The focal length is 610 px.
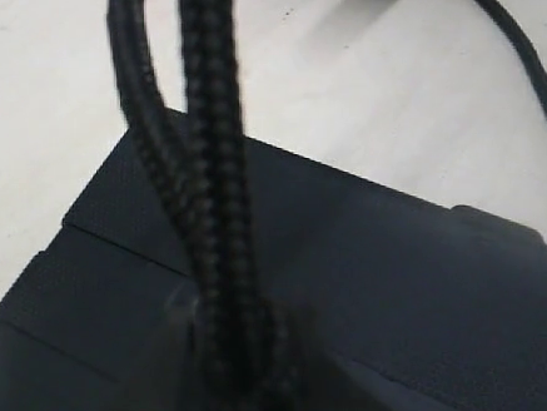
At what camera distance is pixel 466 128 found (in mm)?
302

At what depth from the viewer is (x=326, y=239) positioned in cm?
19.3

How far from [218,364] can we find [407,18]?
29.5 centimetres

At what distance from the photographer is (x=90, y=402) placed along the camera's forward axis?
173 millimetres

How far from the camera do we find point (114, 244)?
0.658ft

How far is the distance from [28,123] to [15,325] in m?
0.16

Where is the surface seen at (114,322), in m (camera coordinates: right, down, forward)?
(-0.049, 0.036, 0.186)

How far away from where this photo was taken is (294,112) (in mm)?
311

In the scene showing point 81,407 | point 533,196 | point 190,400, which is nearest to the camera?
point 190,400

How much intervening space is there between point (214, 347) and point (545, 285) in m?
0.12

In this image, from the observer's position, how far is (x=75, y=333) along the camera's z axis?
0.18m

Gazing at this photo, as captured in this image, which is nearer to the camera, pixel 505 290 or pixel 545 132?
pixel 505 290

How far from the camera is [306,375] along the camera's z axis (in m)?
0.09

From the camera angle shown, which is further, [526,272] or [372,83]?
[372,83]

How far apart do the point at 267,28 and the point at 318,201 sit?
174 millimetres

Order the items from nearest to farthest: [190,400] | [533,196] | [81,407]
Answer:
[190,400] < [81,407] < [533,196]

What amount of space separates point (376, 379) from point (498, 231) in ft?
0.20

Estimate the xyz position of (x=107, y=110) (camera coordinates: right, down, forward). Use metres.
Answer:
(-0.087, -0.049, 0.317)

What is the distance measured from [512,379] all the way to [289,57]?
0.21 metres

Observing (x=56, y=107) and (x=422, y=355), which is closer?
(x=422, y=355)

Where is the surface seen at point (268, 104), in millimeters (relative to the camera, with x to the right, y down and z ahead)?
(-3, -51, 315)

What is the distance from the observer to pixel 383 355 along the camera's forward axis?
0.17 metres

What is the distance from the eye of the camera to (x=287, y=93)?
31.9cm
